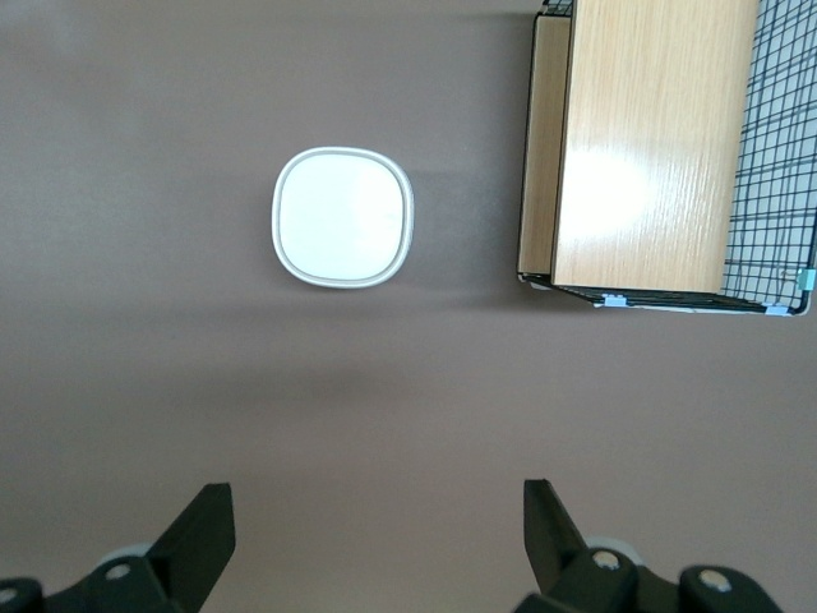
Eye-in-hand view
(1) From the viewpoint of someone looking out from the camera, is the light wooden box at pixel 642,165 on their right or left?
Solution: right
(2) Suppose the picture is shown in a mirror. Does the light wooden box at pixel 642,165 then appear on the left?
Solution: yes
